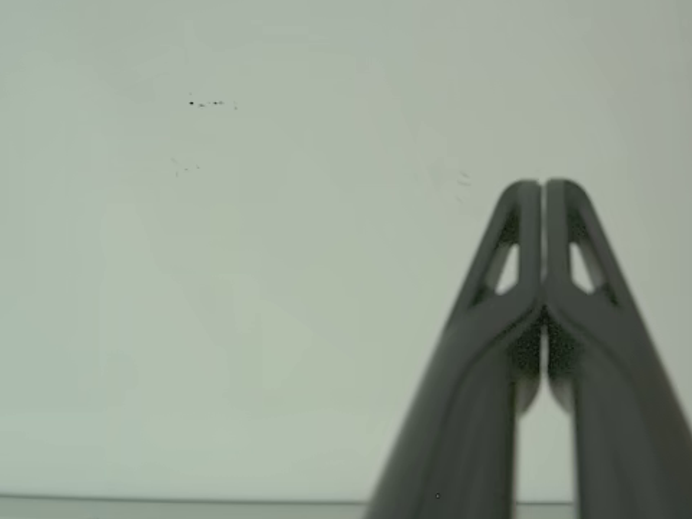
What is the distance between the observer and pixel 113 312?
0.875 meters

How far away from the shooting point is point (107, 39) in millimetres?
670

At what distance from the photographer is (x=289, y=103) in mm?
691

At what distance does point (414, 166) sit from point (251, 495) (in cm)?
54.3

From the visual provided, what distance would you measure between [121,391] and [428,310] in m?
0.391

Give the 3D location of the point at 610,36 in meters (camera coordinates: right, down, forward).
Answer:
(0.226, -0.194, 0.571)

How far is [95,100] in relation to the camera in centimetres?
70.6

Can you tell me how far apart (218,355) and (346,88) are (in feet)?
1.200

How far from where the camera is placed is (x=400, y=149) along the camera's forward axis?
696mm

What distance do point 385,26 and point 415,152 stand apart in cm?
13.1

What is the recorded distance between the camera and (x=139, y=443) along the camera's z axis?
101.7 centimetres

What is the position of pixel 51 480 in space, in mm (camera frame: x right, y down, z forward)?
(-383, 292, 1108)

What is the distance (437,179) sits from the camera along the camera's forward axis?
2.327 feet

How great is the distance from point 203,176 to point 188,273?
0.409 ft

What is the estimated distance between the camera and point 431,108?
0.660m

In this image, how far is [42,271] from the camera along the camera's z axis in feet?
2.827

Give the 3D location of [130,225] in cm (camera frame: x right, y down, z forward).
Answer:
(-21.2, -3.8, 79.0)
